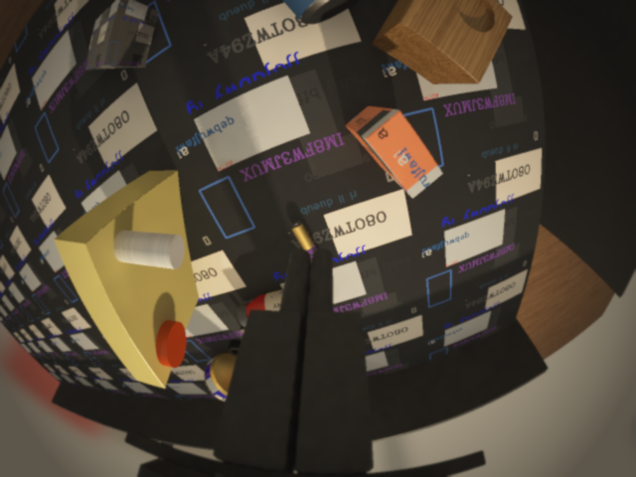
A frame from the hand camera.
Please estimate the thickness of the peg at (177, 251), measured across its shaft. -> 2.4 centimeters
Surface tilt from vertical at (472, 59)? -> 90 deg
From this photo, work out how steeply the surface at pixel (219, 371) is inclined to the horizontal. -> 90 deg
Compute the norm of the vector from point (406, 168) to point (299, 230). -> 13.5 centimeters
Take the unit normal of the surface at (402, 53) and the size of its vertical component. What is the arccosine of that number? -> 90 deg
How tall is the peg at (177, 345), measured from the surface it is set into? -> 1.3 centimeters
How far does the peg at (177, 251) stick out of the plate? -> 5.0 centimeters
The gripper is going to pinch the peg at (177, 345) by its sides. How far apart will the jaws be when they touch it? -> 5.1 centimeters
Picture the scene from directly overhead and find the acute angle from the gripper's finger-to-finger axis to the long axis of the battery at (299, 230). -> 67 deg
